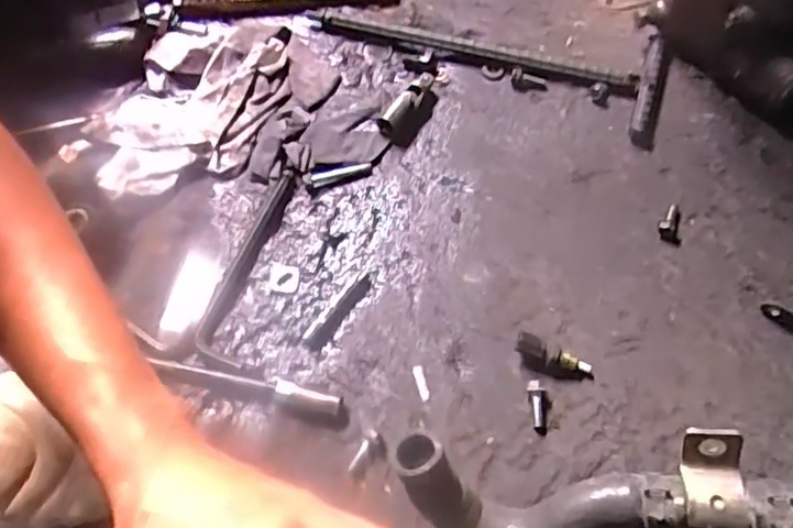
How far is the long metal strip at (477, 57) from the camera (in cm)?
65.9
